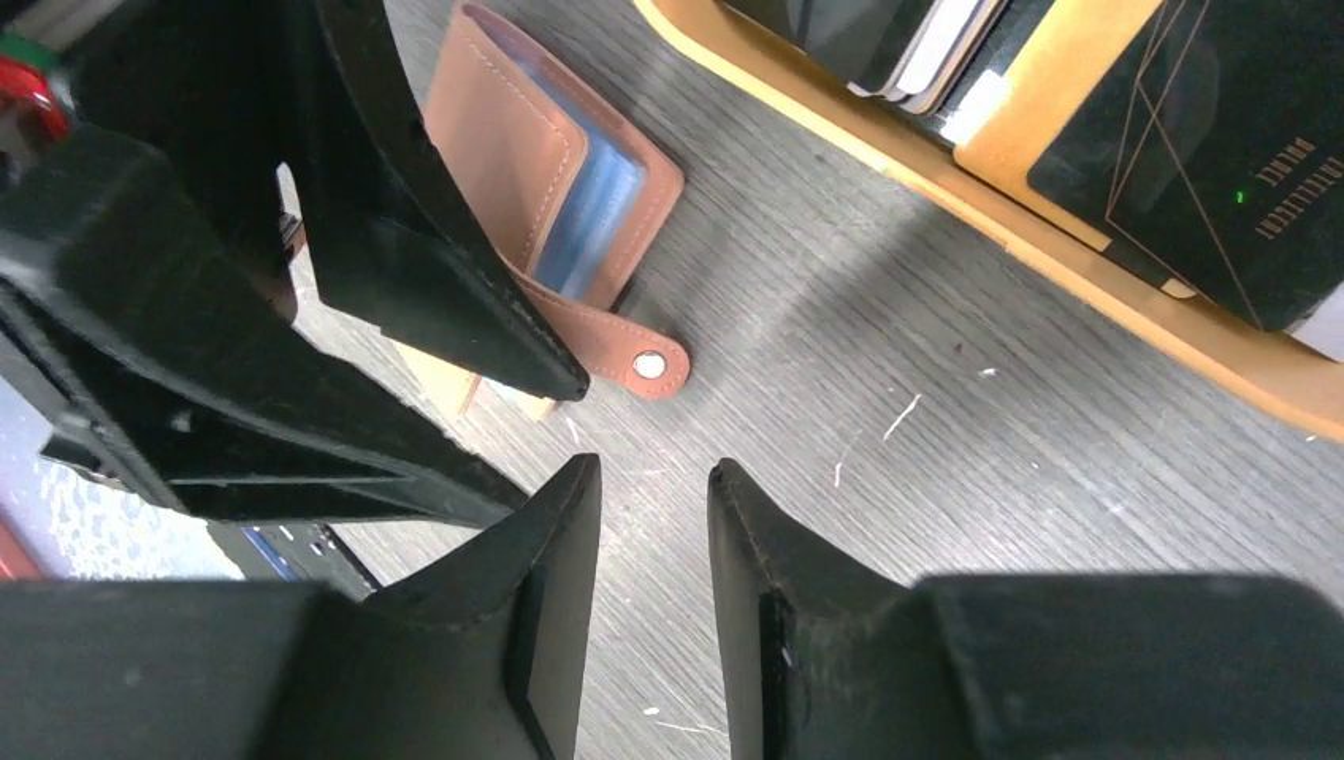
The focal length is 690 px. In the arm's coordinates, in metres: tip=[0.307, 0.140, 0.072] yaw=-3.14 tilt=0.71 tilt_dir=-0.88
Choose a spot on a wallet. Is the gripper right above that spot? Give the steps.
Wallet: pixel (566, 181)
Where the gripper would land: (755, 386)
Gap right in the picture ~ -0.040 m
Gap up in the picture ~ 0.058 m
Picture right, in the arm's axes = (cos(yaw), sin(yaw)) = (cos(-3.14), sin(-3.14)) = (-1.000, -0.002)
Picture up, in the arm's axes = (-sin(yaw), cos(yaw)) = (0.002, -1.000)
Move = gap right * picture right + gap up * picture up = -0.040 * (-1.000, -0.002) + 0.058 * (0.002, -1.000) = (0.040, -0.058) m
New position = tip + move = (0.307, 0.140) + (0.040, -0.058) = (0.347, 0.082) m
Distance to move = sqrt(0.040**2 + (-0.058)**2) = 0.070 m
Lined up (within 0.02 m)? 0.070 >= 0.02, so no
